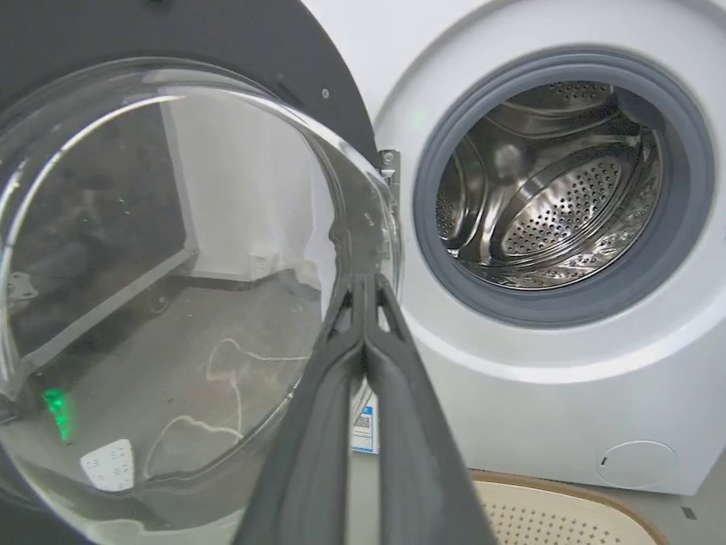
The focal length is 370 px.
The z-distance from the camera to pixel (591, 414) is 51.8 cm.
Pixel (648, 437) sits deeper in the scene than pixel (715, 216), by 12.7 cm.
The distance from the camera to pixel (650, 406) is 49.2 cm.
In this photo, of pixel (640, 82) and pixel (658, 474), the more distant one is pixel (658, 474).
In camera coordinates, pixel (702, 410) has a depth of 47.8 cm.
